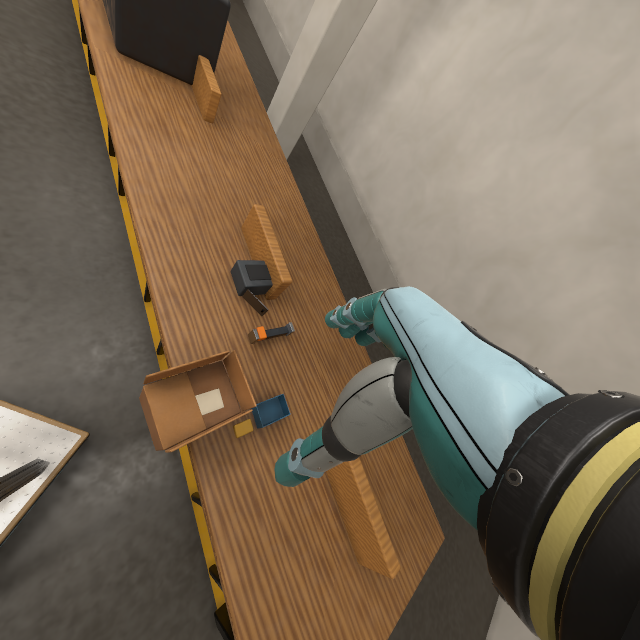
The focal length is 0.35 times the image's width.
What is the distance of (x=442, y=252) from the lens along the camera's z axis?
2549mm

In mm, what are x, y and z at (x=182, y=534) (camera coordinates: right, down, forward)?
(-709, 1106, 1294)

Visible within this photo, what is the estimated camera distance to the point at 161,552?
4.022ft

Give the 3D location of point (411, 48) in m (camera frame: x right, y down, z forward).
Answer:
(0.909, -2.697, 2.493)

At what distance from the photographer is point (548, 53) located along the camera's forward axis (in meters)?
1.822

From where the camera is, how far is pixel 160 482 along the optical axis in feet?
4.338

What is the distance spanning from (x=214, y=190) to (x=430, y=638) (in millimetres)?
3373

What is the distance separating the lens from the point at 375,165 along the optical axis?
9.718ft

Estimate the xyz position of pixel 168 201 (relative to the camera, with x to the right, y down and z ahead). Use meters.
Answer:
(-0.698, -0.546, 1.156)

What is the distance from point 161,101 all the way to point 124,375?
152.0 centimetres

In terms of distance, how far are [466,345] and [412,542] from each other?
1596 millimetres

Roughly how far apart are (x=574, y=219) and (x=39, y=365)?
343.9cm

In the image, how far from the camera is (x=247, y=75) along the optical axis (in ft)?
6.552

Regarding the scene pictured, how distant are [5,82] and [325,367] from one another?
2767mm

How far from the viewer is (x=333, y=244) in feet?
10.071

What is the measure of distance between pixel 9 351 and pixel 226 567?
1398 mm

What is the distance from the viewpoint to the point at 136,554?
46.33 inches

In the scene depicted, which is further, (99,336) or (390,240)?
(390,240)

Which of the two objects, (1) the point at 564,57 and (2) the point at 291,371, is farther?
(1) the point at 564,57

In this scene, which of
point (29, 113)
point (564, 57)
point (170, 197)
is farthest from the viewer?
point (564, 57)

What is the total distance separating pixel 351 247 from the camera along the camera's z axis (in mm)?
3279

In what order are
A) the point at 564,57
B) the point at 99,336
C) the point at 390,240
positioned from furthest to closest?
1. the point at 390,240
2. the point at 564,57
3. the point at 99,336

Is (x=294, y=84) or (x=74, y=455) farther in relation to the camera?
(x=294, y=84)
